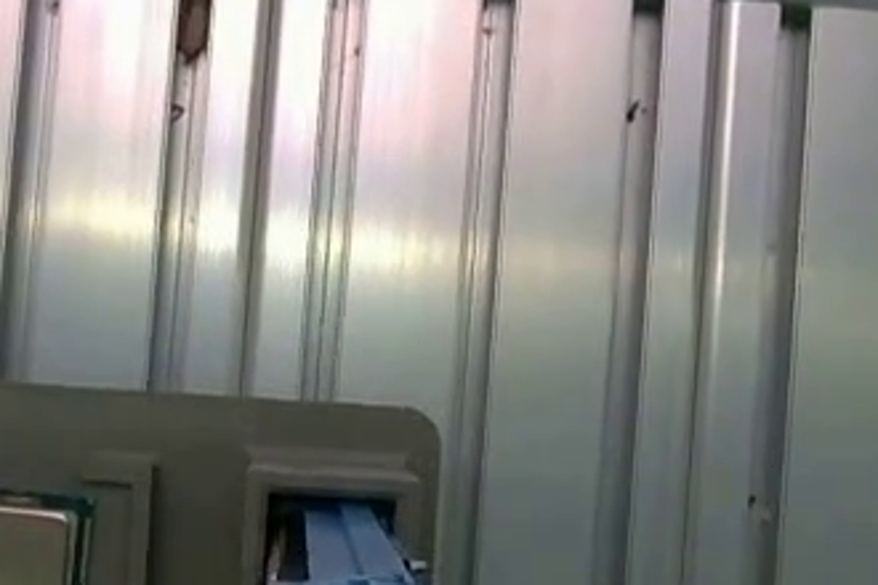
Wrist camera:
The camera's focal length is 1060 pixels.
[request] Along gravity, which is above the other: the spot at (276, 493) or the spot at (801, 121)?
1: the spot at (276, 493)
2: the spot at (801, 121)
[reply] 1: the spot at (276, 493)
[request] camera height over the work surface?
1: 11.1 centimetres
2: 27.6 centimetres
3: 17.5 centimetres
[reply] 2: 27.6 centimetres
